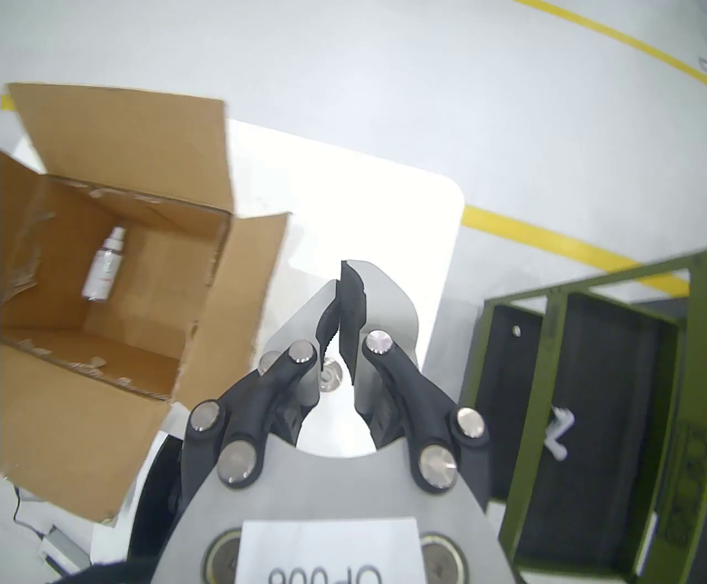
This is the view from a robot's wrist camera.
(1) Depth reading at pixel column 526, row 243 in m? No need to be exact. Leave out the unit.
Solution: 1.15
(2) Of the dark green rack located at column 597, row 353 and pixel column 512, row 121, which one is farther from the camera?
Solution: pixel column 512, row 121
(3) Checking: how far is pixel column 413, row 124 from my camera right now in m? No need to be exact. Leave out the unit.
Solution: 1.23
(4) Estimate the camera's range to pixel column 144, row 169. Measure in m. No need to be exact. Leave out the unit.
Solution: 0.32
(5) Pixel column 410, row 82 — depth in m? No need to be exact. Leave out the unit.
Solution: 1.27
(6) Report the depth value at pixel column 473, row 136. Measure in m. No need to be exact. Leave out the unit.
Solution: 1.23
